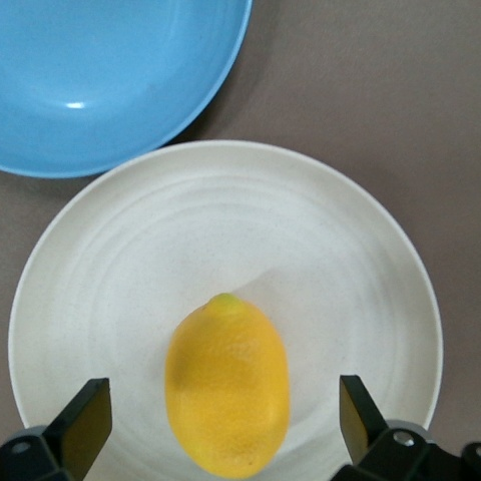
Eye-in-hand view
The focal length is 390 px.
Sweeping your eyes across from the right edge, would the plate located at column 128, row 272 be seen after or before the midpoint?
After
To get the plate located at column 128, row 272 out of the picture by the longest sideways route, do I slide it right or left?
Right
